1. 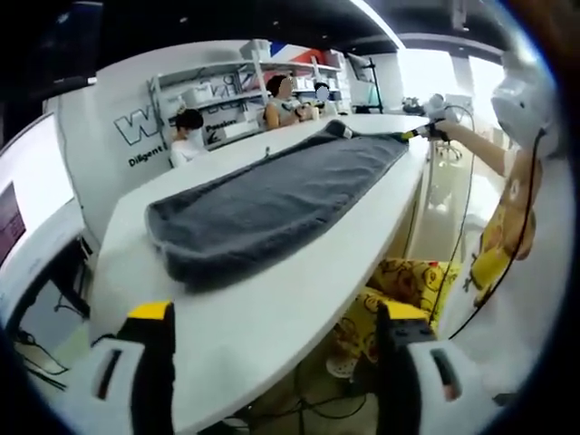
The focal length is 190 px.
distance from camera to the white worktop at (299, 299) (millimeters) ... 158
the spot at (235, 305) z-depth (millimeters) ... 163
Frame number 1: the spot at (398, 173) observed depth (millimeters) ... 333
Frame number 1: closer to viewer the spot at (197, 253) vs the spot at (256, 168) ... spot at (197, 253)
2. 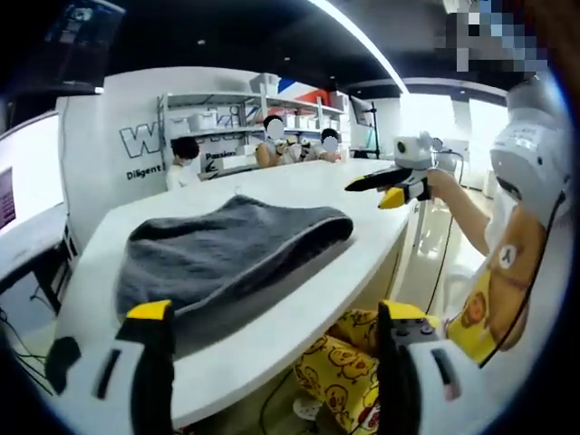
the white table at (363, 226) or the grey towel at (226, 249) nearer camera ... grey towel
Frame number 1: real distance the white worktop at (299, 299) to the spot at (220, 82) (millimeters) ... 3911
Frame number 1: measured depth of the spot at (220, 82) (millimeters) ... 2790
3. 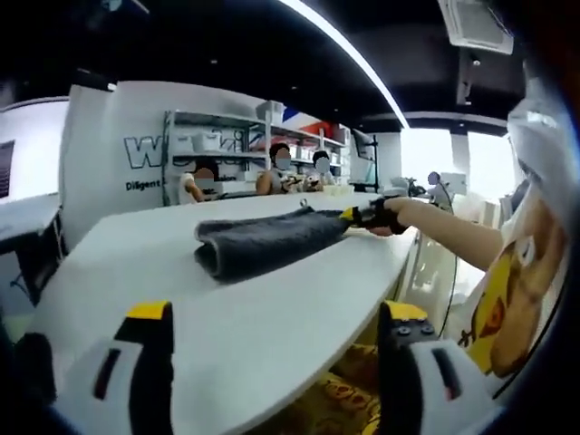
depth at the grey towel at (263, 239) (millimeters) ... 309
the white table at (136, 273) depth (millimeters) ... 243
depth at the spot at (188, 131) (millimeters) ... 2660
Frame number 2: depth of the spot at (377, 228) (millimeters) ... 344
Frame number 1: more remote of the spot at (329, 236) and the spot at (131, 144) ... spot at (131, 144)
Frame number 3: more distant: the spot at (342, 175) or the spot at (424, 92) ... spot at (342, 175)
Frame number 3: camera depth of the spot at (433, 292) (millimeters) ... 1441
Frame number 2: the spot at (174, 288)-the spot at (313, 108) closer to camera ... spot at (174, 288)
